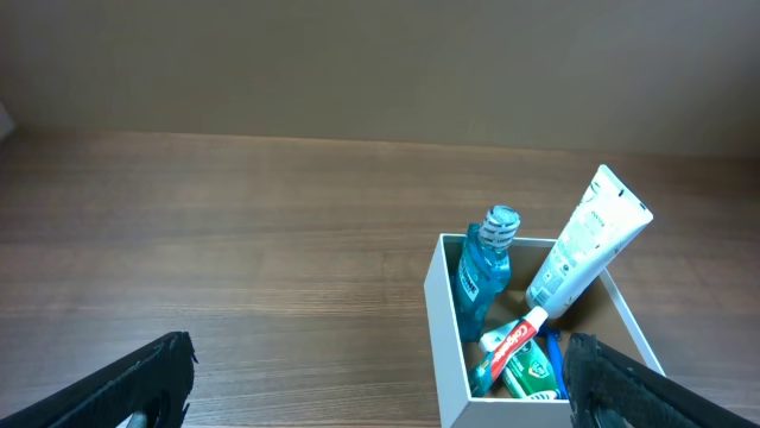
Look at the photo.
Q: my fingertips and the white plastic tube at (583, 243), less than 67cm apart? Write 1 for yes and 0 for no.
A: 1
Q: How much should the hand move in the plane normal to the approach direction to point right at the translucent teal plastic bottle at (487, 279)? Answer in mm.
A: right 105; down 152
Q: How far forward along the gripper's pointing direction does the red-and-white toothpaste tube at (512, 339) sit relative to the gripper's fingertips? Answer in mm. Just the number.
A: 243
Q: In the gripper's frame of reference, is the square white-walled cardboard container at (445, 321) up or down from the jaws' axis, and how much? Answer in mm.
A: down 194
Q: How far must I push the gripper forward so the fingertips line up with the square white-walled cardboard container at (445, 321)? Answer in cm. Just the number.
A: 23.0
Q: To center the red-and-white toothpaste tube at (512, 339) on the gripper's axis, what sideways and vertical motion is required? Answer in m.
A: right 0.142; down 0.230
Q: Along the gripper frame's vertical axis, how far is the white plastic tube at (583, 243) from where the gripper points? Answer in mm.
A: down 125
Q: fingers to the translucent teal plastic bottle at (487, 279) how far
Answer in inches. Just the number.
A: 12.0
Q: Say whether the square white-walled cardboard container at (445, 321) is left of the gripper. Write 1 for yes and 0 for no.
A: 0
